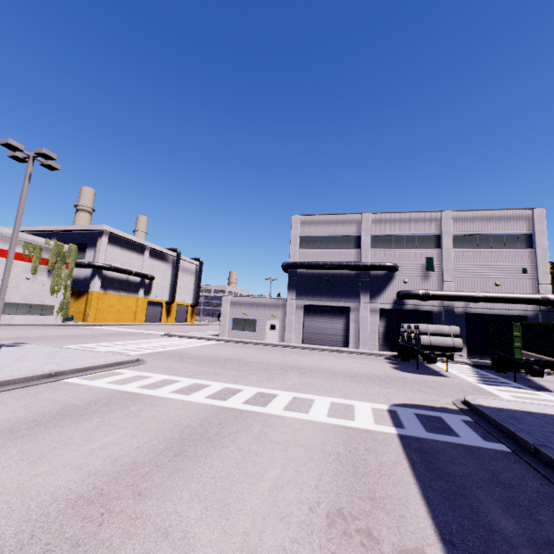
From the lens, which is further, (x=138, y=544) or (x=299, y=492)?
(x=299, y=492)

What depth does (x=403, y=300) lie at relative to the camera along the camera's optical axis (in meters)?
29.7

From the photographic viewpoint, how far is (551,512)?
4783 mm

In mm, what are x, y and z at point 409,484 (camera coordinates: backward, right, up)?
(-5318, 2438, -3841)

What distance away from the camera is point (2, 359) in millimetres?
12777

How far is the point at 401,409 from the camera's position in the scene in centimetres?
1008

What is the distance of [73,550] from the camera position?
340cm

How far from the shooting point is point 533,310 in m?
26.7

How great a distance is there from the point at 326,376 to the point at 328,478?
10.4 meters

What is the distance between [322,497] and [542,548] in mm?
3006

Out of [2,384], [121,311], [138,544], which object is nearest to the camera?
[138,544]

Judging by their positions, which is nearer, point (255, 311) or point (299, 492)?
point (299, 492)

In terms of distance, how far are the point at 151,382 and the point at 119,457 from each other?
6.32 m

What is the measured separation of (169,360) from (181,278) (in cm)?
5436

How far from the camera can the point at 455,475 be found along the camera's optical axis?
19.0 ft

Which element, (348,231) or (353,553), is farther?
(348,231)

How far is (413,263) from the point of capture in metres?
30.0

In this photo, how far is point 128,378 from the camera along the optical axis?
38.9 feet

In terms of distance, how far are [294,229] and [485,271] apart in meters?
19.9

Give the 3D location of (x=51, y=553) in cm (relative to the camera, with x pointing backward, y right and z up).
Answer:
(-334, -262, -321)

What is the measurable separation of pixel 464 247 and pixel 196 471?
106 ft

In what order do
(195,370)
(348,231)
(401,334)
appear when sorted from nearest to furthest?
(195,370)
(401,334)
(348,231)

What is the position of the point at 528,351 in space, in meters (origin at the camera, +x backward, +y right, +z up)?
(-22.00, 19.30, -5.76)
